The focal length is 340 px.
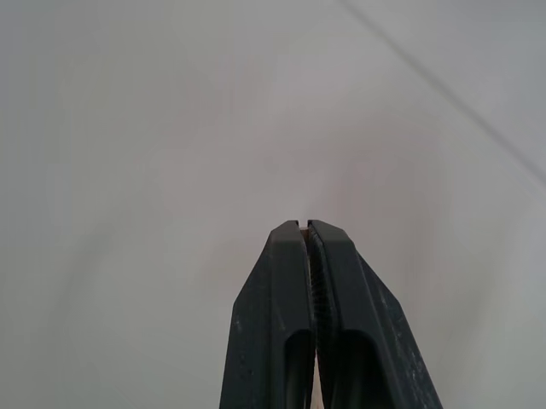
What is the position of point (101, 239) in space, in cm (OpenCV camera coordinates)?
(-7.0, 1.3, 13.7)

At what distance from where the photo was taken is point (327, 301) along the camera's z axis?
67mm

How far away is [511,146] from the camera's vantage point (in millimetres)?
174

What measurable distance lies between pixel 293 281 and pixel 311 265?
0.051 ft

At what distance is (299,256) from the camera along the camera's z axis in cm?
7.3

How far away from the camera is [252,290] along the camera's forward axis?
2.70 inches

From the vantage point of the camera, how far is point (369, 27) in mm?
168

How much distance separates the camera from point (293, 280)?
0.222ft

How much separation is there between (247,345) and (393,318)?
0.028 metres

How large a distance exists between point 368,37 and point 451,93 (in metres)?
0.052

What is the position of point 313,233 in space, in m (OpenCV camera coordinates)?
(0.010, 0.006, 0.086)

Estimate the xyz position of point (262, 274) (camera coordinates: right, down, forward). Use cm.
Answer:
(-0.2, 1.4, 7.1)

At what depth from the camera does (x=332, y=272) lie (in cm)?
7.0

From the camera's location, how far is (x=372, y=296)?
2.63 inches

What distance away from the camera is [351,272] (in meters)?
0.070
